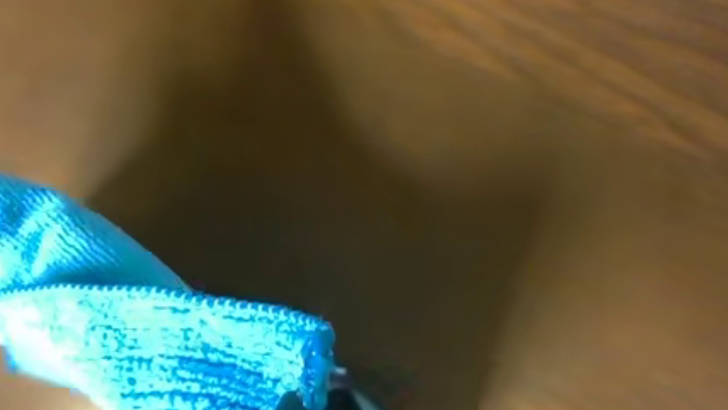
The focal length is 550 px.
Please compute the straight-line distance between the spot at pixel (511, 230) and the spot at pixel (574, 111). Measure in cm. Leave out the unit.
7.4
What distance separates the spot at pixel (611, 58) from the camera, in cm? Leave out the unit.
31.9
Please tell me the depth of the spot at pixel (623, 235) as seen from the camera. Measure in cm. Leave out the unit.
31.0
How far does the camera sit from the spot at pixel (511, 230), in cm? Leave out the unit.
31.7
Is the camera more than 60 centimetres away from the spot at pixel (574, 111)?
nope
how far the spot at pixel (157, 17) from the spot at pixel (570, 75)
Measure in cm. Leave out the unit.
25.6
